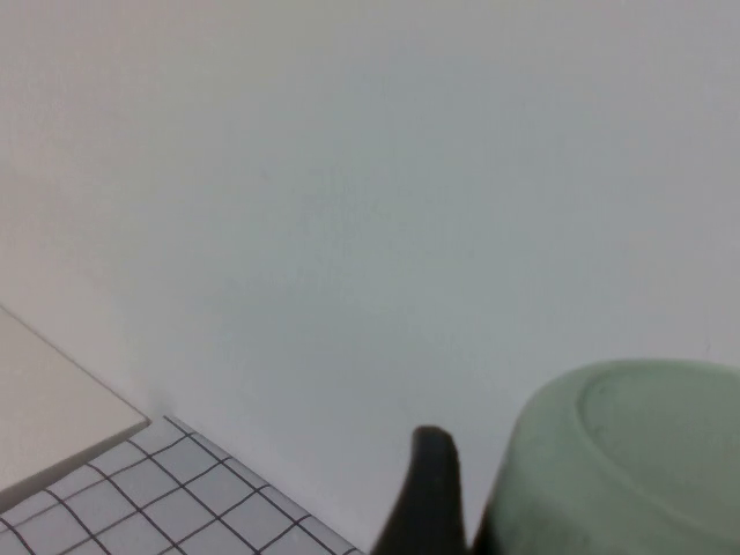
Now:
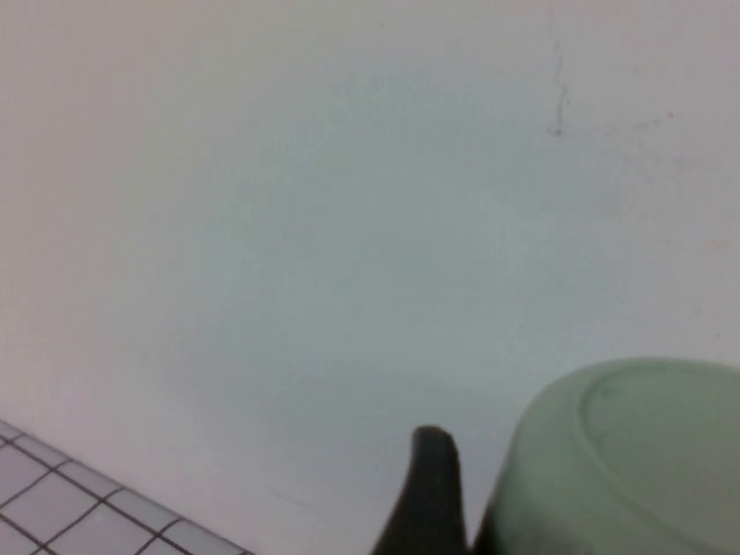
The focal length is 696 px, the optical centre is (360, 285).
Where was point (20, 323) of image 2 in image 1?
[266, 365]
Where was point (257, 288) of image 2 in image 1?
[471, 393]
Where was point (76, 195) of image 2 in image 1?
[341, 297]
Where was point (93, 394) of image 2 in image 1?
[314, 426]
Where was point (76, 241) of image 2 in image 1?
[332, 325]
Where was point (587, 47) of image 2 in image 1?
out of view
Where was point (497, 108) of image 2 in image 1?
[684, 337]
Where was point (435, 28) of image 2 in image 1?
[648, 279]
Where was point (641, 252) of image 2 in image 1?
out of view
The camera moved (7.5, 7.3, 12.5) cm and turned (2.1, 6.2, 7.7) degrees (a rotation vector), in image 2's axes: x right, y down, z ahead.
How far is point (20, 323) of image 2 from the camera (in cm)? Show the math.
In image 1: (266, 365)
Lens distortion: small
Corrected for the turn = (266, 365) rotated by (-2.1, -6.2, -7.7) degrees = (201, 410)
Disparity in x = 201 - 20 = 181 px
Pixels from centre = 201 - 360 = -159 px
Depth = (focal length * move right - pixels from centre * move ahead) / disparity = (696 * 7.5 - (-159) * 12.5) / 181 = (5220 - (-1987.5)) / 181 = 7207.5 / 181 = 39.8 cm
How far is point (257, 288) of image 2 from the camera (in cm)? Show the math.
In image 1: (471, 393)
Lens distortion: small
Corrected for the turn = (471, 393) rotated by (-2.1, -6.2, -7.7) degrees = (410, 407)
Disparity in x = 410 - 257 = 153 px
Pixels from centre = 410 - 360 = 50 px
Depth = (focal length * move right - pixels from centre * move ahead) / disparity = (696 * 7.5 - 50 * 12.5) / 153 = (5220 - 625) / 153 = 4595 / 153 = 30.0 cm
